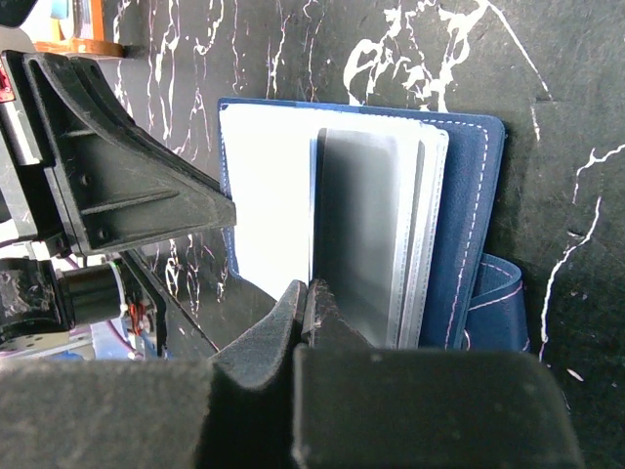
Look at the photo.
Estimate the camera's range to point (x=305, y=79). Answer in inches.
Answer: Point (x=305, y=79) sits about 7.4 in away.
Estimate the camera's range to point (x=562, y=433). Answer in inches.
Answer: Point (x=562, y=433) sits about 1.2 in away.
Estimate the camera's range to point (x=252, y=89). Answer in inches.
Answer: Point (x=252, y=89) sits about 8.8 in away.
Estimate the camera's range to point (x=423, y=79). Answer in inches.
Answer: Point (x=423, y=79) sits about 5.5 in away.
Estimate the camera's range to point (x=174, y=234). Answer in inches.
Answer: Point (x=174, y=234) sits about 9.2 in away.
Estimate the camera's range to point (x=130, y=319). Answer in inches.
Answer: Point (x=130, y=319) sits about 19.7 in away.
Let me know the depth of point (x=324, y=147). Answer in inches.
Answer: It's roughly 6.6 in from the lens.
